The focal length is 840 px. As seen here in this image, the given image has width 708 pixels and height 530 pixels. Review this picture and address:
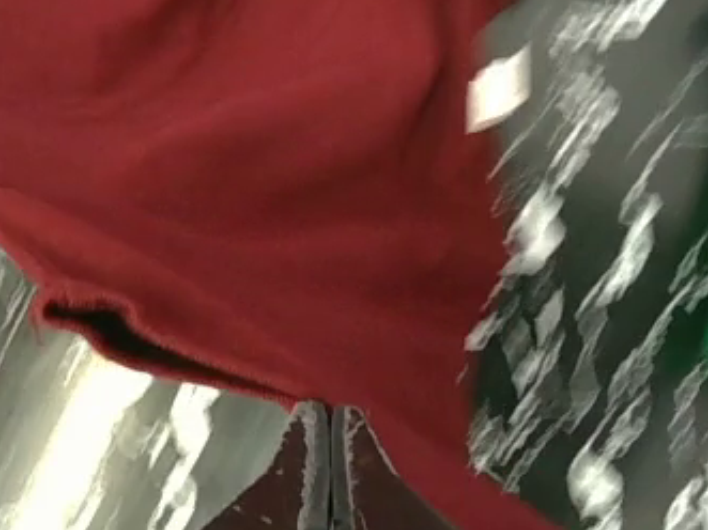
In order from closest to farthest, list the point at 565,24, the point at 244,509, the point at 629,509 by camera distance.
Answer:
1. the point at 244,509
2. the point at 629,509
3. the point at 565,24

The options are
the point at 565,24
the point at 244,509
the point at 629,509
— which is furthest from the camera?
the point at 565,24

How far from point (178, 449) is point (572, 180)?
267 millimetres

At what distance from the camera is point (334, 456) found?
0.116 m

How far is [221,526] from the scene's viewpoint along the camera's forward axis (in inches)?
3.55

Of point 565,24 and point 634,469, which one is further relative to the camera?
point 565,24

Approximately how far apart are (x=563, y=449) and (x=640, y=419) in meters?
0.044

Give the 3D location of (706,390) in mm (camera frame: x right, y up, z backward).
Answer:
(189, -67, -446)

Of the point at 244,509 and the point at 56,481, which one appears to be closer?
the point at 244,509

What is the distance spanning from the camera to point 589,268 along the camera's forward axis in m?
0.463

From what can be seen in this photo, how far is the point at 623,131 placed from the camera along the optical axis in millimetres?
476

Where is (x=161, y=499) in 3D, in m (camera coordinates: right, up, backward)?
(-0.107, -0.131, -0.458)

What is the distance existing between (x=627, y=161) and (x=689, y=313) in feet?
0.297

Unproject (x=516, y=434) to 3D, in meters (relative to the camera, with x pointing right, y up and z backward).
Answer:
(0.088, -0.092, -0.450)

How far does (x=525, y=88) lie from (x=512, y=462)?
8.29 inches

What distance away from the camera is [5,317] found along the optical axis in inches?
19.07

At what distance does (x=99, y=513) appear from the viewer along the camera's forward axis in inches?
18.08

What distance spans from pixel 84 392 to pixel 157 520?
0.084 m

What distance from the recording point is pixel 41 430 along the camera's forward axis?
18.53 inches

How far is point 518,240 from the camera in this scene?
1.539 ft

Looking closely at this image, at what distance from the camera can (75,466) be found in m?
0.465

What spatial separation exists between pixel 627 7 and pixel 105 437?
386 millimetres
